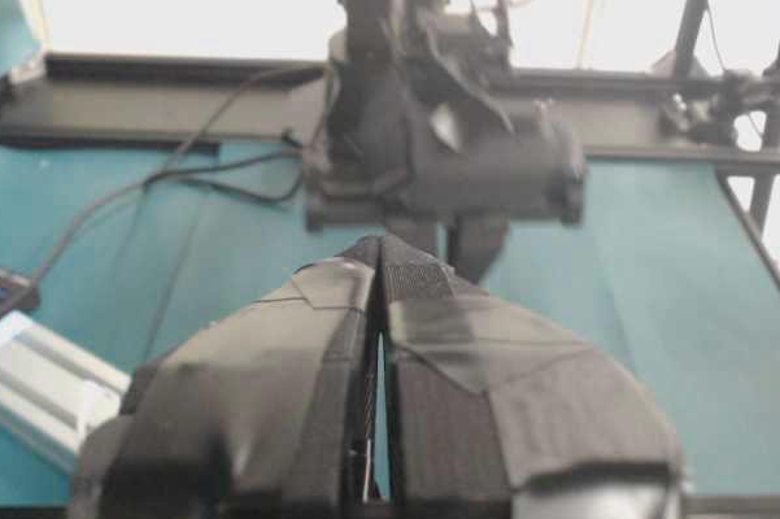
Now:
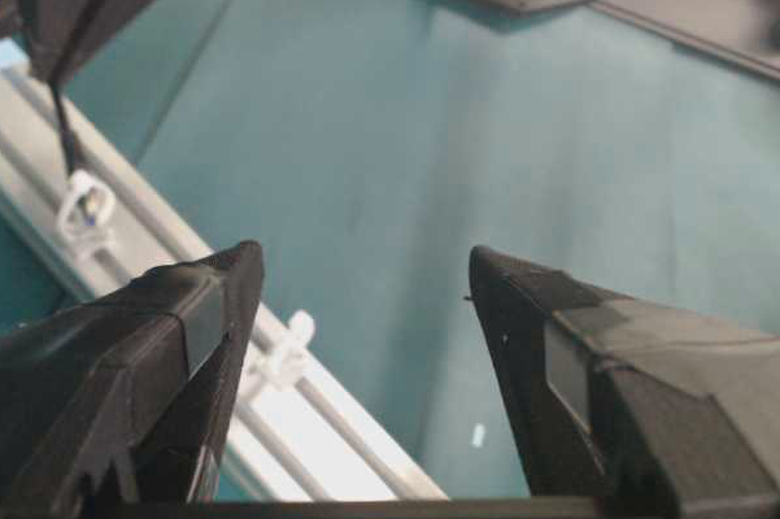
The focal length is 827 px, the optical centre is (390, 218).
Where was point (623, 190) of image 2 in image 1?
[561, 280]
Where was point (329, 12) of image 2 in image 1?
[276, 218]
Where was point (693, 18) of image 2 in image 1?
[587, 133]
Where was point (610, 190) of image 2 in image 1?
[550, 284]
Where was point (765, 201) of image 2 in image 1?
[690, 254]
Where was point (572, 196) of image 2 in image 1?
[518, 298]
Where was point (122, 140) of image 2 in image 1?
[126, 362]
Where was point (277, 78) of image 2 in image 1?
[243, 279]
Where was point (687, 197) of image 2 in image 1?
[619, 271]
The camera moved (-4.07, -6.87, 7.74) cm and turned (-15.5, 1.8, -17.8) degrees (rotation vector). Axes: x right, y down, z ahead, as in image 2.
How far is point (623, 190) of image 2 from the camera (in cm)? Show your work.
Match in image 1: (561, 280)
Lens distortion: small
Corrected for the turn = (561, 280) rotated by (15.5, -1.8, 17.8) degrees = (543, 104)
Shift in y = 104 − 190 = -86 px
Pixels from centre = 104 − 218 = -114 px
Depth = (focal length × move down − pixels from centre × move ahead) / shift = (827 × (-6.87) − (-114) × 7.74) / (-86) = (-5681.49 − (-882.36)) / (-86) = -4799.13 / (-86) = 55.8 cm
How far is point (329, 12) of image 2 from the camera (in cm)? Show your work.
Match in image 1: (276, 218)
Lens distortion: small
Corrected for the turn = (276, 218) rotated by (15.5, -1.8, 17.8) degrees = (286, -50)
Shift in y = -50 − 12 = -62 px
Pixels from centre = -50 − 218 = -268 px
Depth = (focal length × move down − pixels from centre × move ahead) / shift = (827 × (-6.87) − (-268) × 7.74) / (-62) = (-5681.49 − (-2074.32)) / (-62) = -3607.17 / (-62) = 58.2 cm
